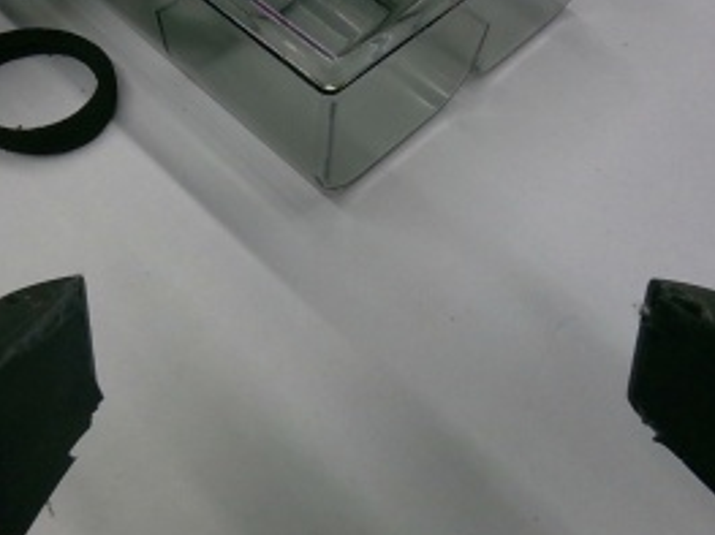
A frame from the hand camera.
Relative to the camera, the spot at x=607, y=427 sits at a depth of 14.1 cm.
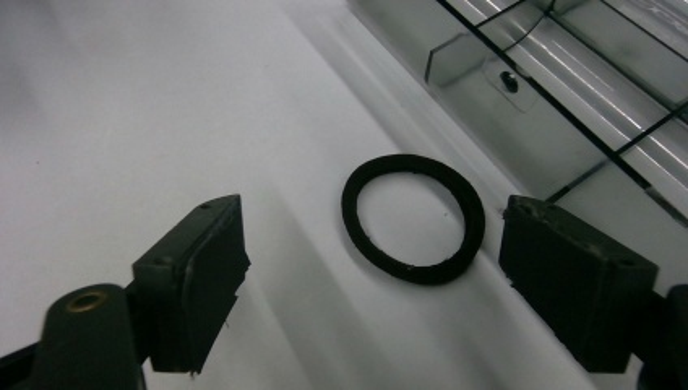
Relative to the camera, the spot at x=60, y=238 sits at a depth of 12.9 cm.
